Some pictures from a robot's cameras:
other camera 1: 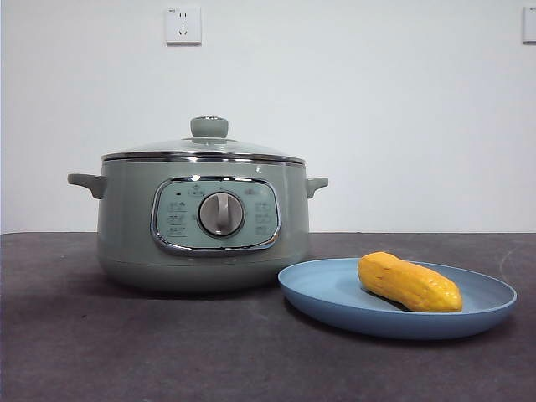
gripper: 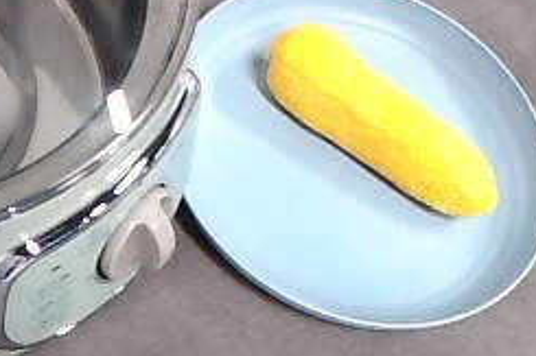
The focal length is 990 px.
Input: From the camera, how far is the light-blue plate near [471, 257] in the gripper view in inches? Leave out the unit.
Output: 19.5
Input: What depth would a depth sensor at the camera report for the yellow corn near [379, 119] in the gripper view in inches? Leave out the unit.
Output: 18.9
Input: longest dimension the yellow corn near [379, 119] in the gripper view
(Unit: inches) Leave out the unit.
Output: 5.3
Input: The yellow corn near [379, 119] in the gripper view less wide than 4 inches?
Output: yes
